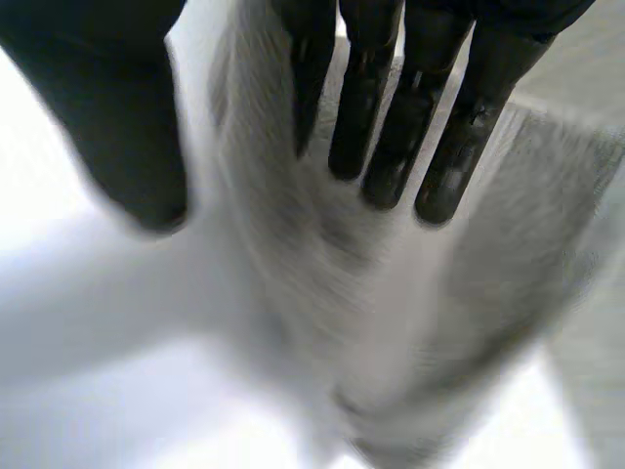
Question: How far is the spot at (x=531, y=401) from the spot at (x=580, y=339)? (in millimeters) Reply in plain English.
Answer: The straight-line distance between the spot at (x=531, y=401) and the spot at (x=580, y=339) is 123 mm.

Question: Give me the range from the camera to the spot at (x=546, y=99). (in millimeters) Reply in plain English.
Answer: From the viewpoint of this photo, the spot at (x=546, y=99) is 573 mm away.

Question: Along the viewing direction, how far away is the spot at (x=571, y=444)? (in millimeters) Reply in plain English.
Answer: The camera's distance to the spot at (x=571, y=444) comes out to 577 mm.

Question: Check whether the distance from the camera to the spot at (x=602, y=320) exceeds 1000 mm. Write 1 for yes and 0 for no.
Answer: 0

